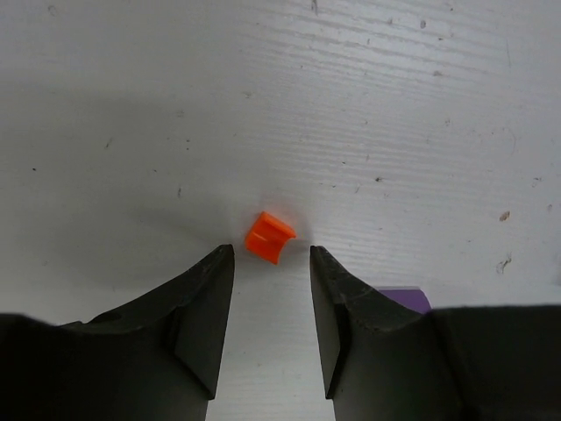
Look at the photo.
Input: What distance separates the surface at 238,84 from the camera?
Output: 5.1 in
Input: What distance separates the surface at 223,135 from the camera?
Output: 5.3 in
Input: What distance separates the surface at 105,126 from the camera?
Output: 5.0 in
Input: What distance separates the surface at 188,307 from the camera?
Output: 3.3 in
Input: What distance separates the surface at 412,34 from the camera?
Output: 5.2 in
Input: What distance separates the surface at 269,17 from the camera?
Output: 4.9 in
